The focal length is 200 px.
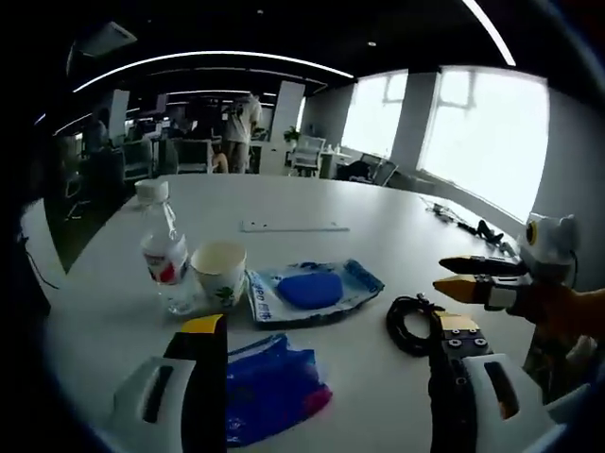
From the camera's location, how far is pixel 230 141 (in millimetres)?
2143

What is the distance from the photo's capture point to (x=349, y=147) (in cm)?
393.8

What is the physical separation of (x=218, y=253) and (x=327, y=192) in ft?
2.197

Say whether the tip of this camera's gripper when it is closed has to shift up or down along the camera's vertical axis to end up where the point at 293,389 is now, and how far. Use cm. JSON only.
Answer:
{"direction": "down", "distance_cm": 10.7}

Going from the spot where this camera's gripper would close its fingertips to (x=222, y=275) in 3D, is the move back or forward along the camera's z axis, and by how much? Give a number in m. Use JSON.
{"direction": "forward", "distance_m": 0.077}

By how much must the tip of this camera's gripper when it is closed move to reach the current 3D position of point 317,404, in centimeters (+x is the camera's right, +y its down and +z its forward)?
(-0.2, 12.8, 2.6)

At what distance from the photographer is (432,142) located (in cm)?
224.0

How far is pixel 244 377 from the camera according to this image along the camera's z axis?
5.58 inches

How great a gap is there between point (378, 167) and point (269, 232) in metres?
2.251

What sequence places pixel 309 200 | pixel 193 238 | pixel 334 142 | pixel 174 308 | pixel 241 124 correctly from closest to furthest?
pixel 174 308 → pixel 193 238 → pixel 309 200 → pixel 241 124 → pixel 334 142

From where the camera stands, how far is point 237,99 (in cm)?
191.3

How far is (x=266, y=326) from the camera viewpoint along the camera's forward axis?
0.783 feet

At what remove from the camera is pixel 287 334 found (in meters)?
0.234

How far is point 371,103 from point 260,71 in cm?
285.0

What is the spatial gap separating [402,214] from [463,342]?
2.637ft

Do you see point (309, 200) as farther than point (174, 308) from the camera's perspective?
Yes

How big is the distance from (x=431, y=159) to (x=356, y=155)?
1.669 metres

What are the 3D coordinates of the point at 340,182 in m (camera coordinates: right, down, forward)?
(0.108, -0.284, 1.109)

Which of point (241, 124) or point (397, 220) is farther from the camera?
point (241, 124)

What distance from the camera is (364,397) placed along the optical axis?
6.53 inches

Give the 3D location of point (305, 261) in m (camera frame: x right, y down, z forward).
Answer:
(-0.031, 0.057, 0.389)

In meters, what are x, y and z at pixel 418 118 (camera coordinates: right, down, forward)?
(1.411, -1.673, 2.331)

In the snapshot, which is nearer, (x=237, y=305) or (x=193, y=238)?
(x=237, y=305)

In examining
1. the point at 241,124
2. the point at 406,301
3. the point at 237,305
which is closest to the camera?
the point at 237,305

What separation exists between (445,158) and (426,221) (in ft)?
6.386

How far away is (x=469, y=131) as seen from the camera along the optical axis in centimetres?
170.4

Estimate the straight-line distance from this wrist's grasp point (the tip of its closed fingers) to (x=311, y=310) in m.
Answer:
0.163
